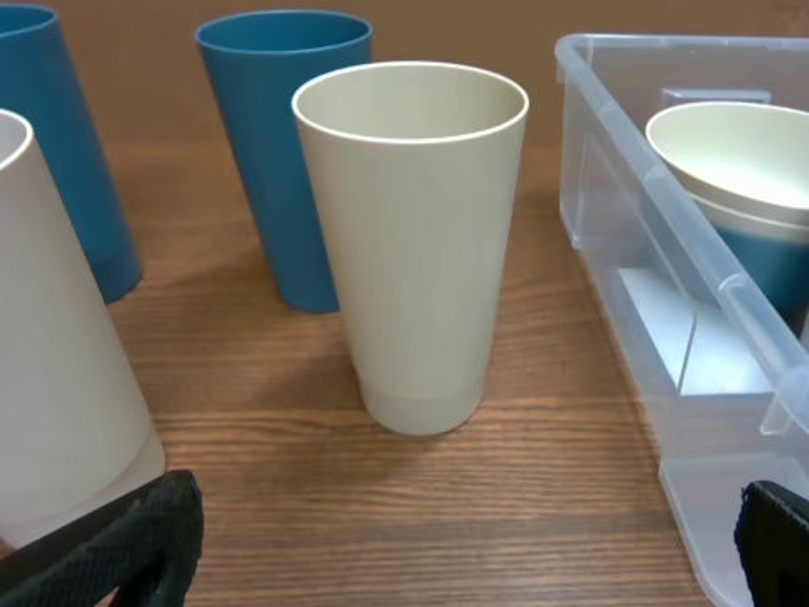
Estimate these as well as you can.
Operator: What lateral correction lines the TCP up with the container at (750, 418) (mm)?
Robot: With respect to the gripper tips, the lateral displacement of the container at (750, 418) is 95 mm to the right.
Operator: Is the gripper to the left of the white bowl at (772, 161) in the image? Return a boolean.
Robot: True
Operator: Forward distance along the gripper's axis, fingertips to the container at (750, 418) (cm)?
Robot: The axial distance from the jaws to the container at (750, 418) is 8.0 cm.
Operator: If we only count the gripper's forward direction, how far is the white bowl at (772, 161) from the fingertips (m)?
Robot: The approach-axis offset between the TCP and the white bowl at (772, 161) is 0.353 m.
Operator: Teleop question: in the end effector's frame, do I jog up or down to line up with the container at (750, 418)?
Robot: In the gripper frame, pointing straight at the container at (750, 418) requires the gripper to move down.
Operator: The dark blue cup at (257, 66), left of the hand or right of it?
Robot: The dark blue cup at (257, 66) is positioned to the gripper's left.
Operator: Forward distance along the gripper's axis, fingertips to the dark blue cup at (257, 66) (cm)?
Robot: The approach-axis offset between the TCP and the dark blue cup at (257, 66) is 20.9 cm.
